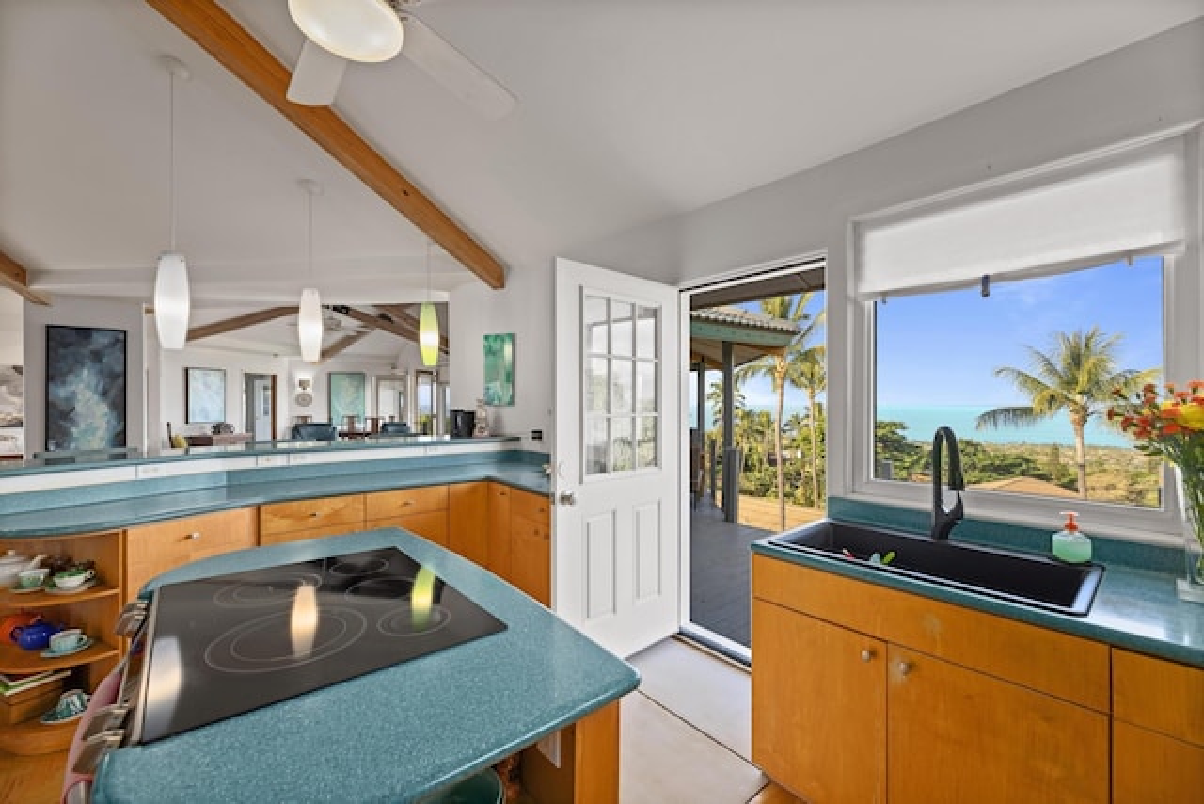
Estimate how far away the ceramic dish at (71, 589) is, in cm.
195.1
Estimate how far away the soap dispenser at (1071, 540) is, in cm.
149.2
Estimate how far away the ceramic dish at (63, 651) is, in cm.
192.9
